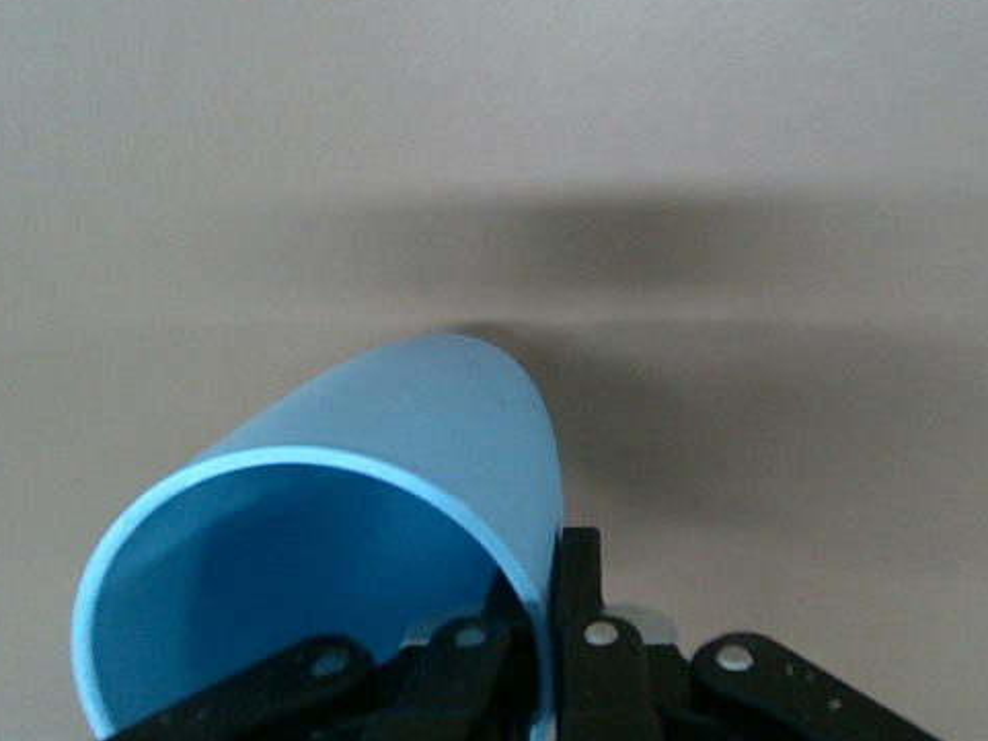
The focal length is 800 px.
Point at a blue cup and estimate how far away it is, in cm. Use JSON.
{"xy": [360, 512], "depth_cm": 21.4}
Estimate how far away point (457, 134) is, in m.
0.233
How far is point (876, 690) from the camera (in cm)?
26.9
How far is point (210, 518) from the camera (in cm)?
17.4
